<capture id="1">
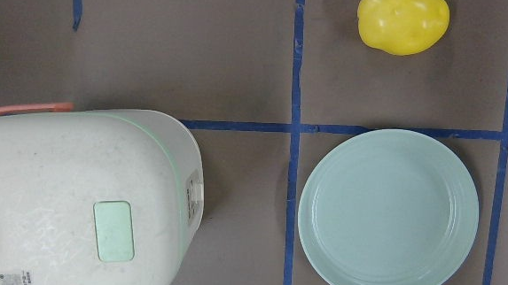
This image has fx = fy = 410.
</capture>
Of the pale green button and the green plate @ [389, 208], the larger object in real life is the green plate.
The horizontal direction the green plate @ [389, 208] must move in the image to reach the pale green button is left.
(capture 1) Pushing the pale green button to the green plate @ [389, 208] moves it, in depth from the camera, farther
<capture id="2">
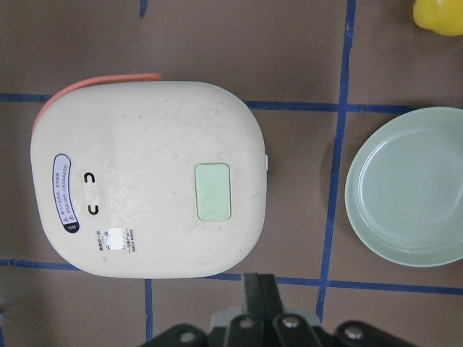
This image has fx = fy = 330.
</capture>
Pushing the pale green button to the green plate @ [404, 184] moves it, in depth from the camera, farther
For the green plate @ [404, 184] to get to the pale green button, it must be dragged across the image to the left.
